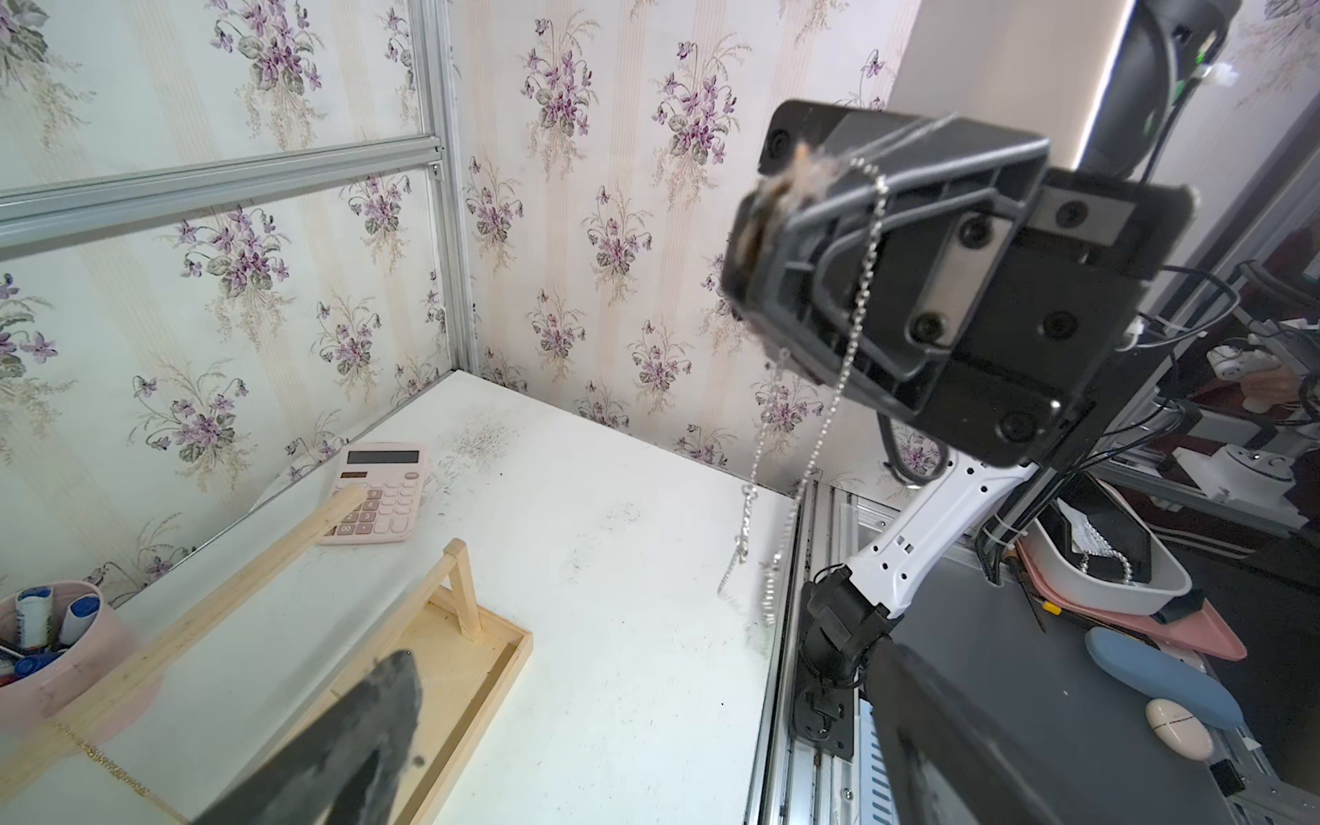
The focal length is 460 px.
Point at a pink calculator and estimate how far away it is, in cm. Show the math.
Location: (387, 468)
Edge pixels: (365, 543), (386, 442)
Span in the image = sqrt((386 - 365)**2 + (543 - 442)**2) = 103 px
True span ~ 14.5 cm
Distance from the camera = focal length * true span / span in the image = 460 * 14.5 / 103 = 64.8 cm
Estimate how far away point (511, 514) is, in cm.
68.7
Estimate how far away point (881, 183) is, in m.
0.08
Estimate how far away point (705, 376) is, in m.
0.82
